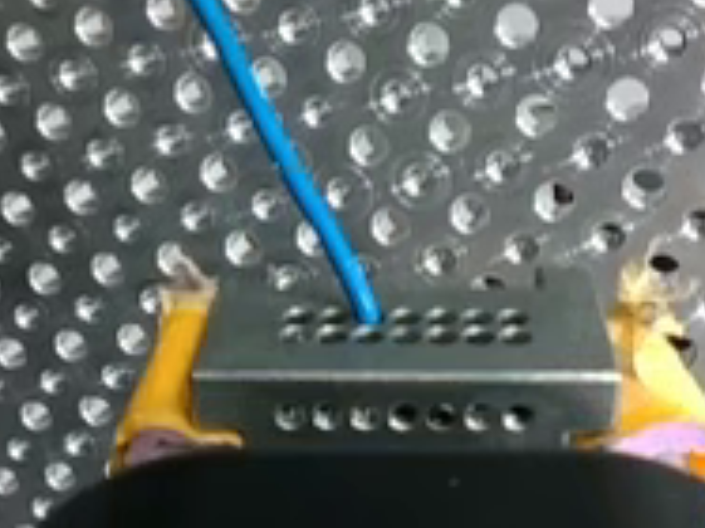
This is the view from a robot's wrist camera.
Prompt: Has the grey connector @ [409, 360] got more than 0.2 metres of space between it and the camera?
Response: No

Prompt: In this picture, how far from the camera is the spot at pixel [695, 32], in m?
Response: 0.228

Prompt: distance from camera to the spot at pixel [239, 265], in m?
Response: 0.285

